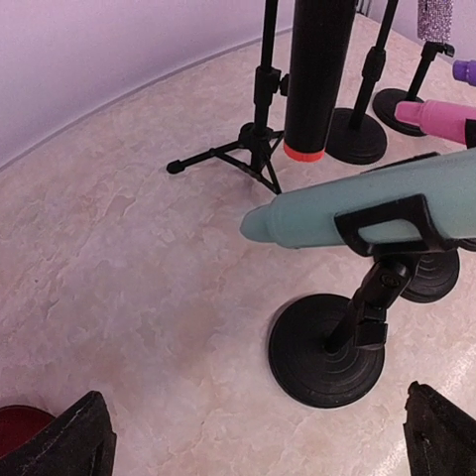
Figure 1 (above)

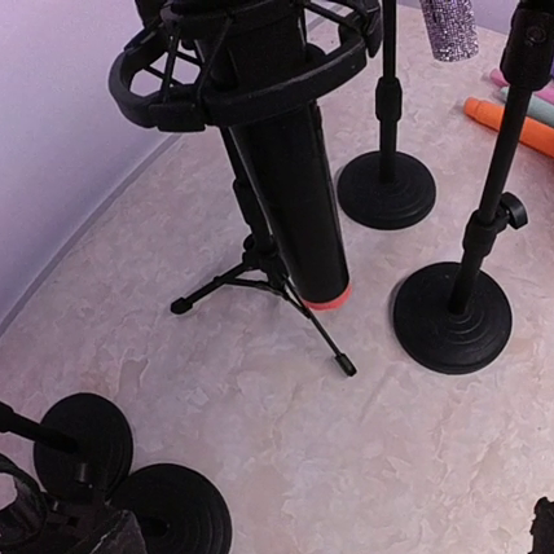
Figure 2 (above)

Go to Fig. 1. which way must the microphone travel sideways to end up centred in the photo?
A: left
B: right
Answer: A
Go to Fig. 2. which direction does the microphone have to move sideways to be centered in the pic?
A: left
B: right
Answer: A
